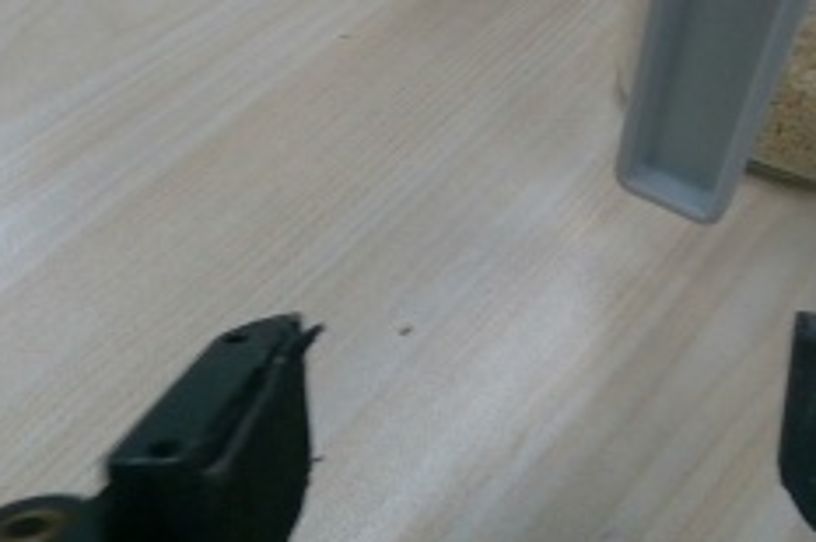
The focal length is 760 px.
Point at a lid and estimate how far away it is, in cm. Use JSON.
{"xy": [726, 47], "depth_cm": 11.9}
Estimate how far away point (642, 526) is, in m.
0.14
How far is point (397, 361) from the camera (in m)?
0.15
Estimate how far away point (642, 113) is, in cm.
13.3
